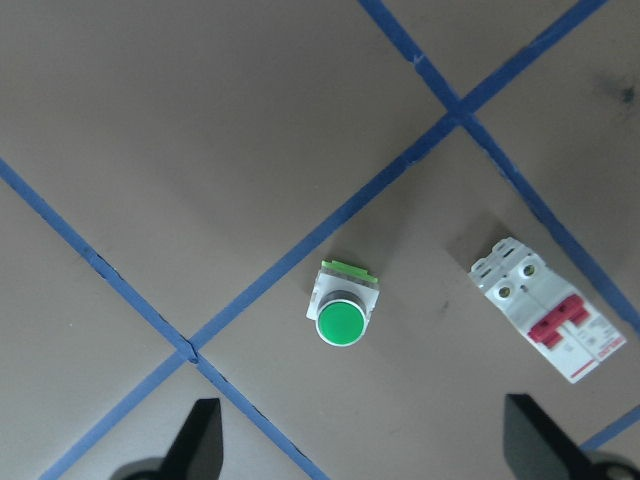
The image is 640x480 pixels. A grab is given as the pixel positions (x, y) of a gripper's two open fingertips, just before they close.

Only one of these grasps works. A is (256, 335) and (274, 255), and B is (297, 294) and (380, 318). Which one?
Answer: B

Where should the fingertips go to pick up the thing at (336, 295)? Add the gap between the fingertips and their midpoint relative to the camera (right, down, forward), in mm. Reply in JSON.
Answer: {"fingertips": [[294, 301], [395, 299]], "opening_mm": 60, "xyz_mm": [11, 38, 277]}

